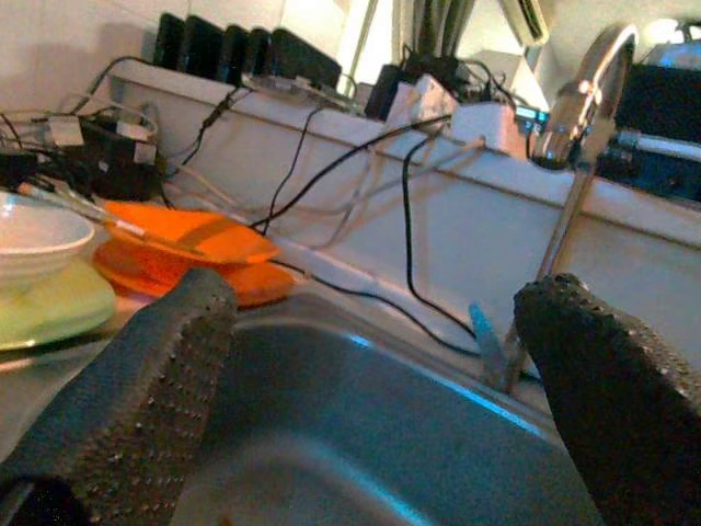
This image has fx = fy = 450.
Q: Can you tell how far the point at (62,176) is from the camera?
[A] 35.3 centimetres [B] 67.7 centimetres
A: [B] 67.7 centimetres
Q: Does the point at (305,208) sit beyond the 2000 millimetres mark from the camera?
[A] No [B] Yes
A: [A] No
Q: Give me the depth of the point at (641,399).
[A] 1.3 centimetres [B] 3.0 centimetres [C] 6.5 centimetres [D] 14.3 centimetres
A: [C] 6.5 centimetres
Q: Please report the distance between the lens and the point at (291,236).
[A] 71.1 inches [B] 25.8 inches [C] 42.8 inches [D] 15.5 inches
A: [B] 25.8 inches
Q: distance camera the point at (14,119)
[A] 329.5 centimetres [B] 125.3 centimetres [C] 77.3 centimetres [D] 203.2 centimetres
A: [C] 77.3 centimetres
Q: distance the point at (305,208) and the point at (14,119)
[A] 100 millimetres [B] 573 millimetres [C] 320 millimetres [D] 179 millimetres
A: [B] 573 millimetres
